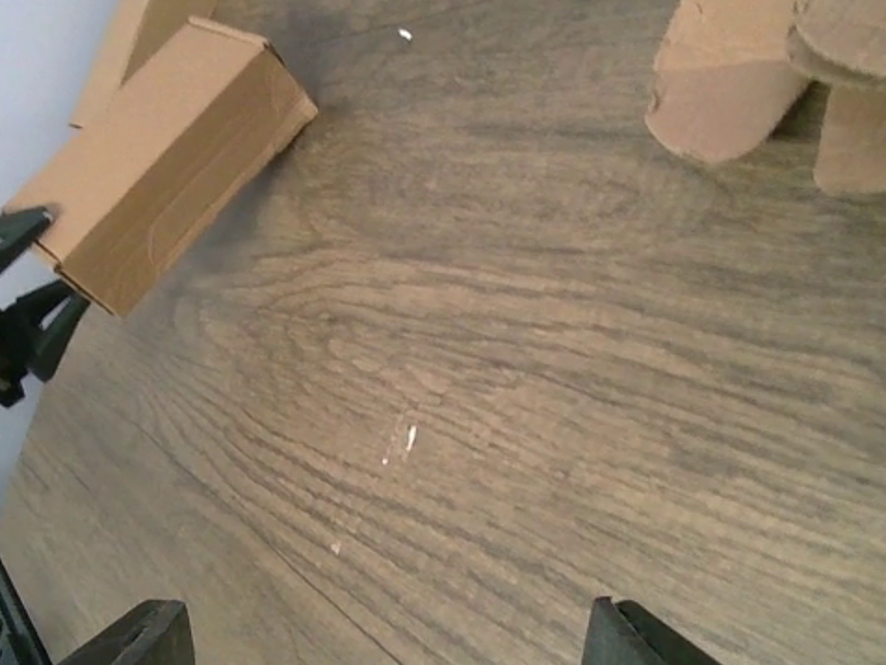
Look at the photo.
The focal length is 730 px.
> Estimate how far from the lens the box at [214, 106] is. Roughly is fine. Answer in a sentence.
Seen from the camera, the box at [214, 106] lies at a depth of 41 centimetres.
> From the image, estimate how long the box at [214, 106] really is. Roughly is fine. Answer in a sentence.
Tip to tip, the box at [214, 106] measures about 18 centimetres.
